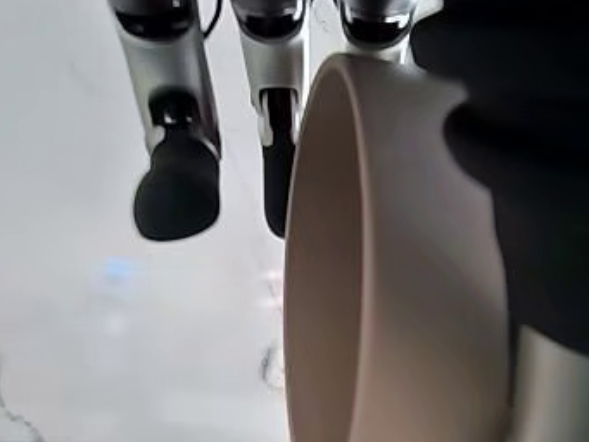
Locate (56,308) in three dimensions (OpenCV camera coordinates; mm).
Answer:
(-344, 128, 815)

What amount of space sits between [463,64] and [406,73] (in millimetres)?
40

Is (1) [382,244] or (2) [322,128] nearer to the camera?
(1) [382,244]

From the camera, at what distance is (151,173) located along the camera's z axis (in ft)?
0.408

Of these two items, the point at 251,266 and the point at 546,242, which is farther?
the point at 251,266

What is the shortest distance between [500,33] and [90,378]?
34.02 inches

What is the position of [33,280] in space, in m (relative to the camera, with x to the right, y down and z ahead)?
(-0.370, 0.087, 0.811)

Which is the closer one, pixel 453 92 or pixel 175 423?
pixel 453 92

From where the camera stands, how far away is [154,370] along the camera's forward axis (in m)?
0.854

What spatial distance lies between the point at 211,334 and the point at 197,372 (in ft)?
0.211

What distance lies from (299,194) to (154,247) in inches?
30.44

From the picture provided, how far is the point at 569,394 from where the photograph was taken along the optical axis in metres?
0.070

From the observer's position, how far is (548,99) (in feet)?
0.176

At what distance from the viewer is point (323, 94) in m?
0.127

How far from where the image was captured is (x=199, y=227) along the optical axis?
126 millimetres

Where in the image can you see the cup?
(386, 332)

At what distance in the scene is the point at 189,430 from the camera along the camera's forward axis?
857 millimetres

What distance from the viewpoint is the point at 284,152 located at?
0.153 metres
